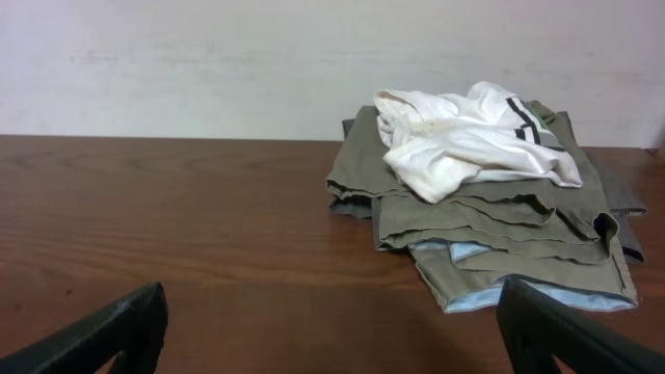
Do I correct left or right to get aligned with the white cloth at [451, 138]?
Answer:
right
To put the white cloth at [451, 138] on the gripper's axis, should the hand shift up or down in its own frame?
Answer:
down
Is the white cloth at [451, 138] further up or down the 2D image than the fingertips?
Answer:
up
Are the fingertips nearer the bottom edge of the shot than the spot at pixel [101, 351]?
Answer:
no
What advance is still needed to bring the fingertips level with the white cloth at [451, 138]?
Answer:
approximately 27.7 cm
